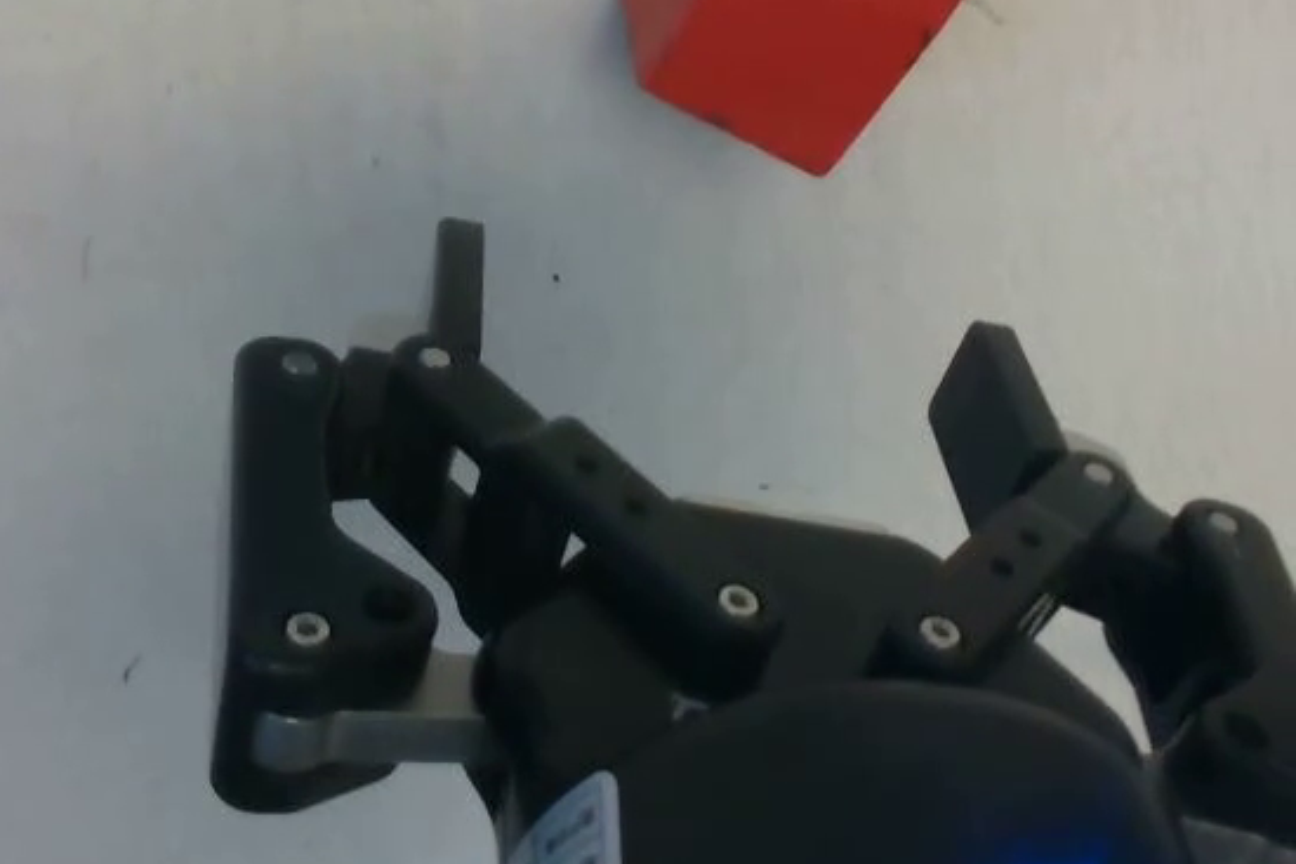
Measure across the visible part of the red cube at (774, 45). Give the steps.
True size: about 6.1 cm
Edges: (630, 45), (927, 45)
Size in the image = 927 - 630 = 297 px
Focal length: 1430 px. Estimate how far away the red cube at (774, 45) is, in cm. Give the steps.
Depth = focal length * true size / size in the image = 1430 * 6.1 / 297 = 29.4 cm
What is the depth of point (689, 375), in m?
0.41
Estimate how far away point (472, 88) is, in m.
0.34
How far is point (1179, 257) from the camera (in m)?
0.39
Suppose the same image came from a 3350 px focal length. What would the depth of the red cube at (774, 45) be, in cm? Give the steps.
Depth = focal length * true size / size in the image = 3350 * 6.1 / 297 = 68.8 cm
